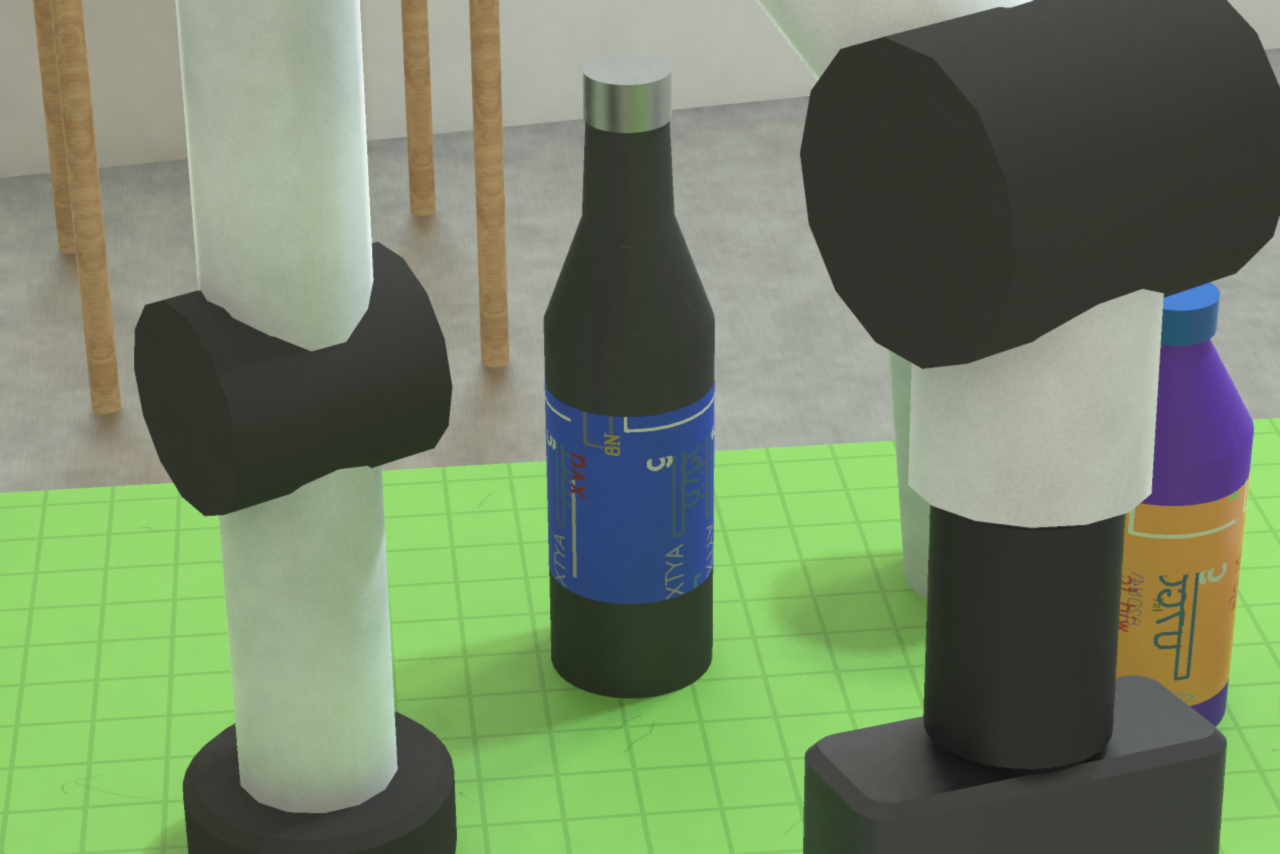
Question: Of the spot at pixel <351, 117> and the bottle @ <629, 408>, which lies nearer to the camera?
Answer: the spot at pixel <351, 117>

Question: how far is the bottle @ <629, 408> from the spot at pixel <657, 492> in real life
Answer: about 3.5 cm

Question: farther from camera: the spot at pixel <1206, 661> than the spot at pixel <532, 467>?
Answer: nope

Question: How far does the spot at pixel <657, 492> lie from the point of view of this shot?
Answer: about 105.1 cm

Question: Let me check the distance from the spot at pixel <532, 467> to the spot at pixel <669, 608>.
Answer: about 18.4 cm

